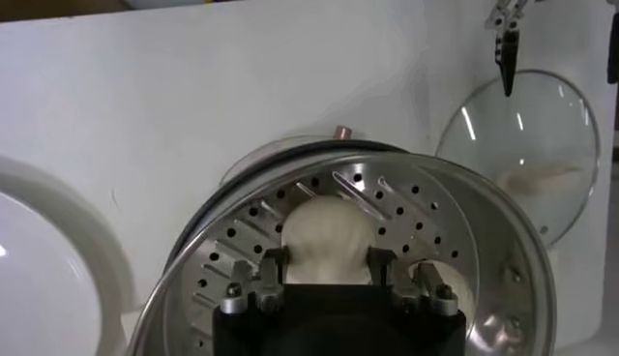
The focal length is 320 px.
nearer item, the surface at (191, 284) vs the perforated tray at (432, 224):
The surface at (191, 284).
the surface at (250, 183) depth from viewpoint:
250 mm.
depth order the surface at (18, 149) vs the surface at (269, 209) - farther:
The surface at (18, 149).
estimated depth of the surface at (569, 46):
457 mm.
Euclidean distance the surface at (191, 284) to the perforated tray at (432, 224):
207 mm.
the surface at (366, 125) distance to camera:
409 mm.
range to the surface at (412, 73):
411 mm.
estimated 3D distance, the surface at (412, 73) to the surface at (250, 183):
278 mm.
